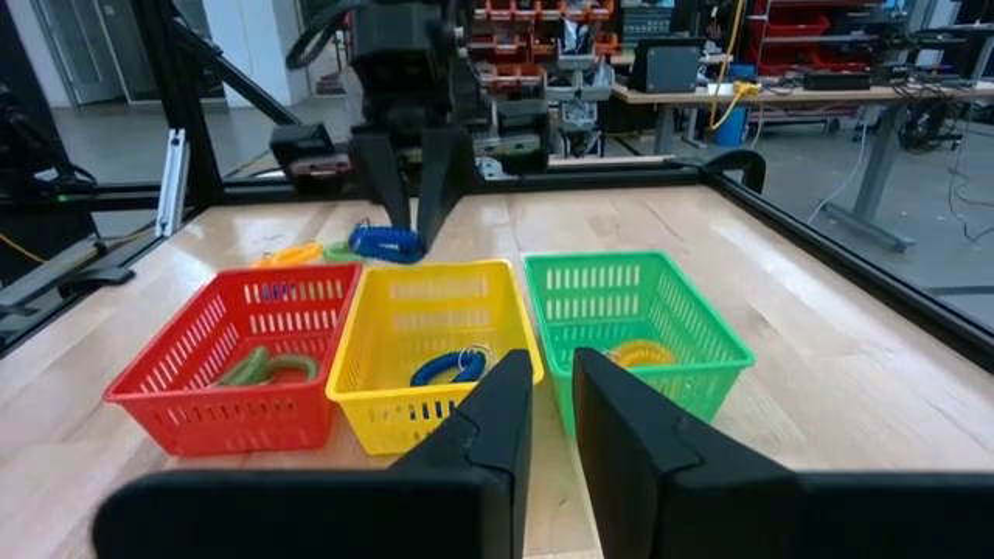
Q: Depth estimate for the yellow basket at pixel column 432, row 309, please. [meters]
A: roughly 0.386 m
Q: Is the green basket at pixel column 612, row 297 within 0.05 m of the gripper's line of approach? Return a boolean.
A: false
Q: The gripper needs to line up with the yellow basket at pixel column 432, row 309; what side-to-side move does that take (meters)?
A: left by 0.064 m
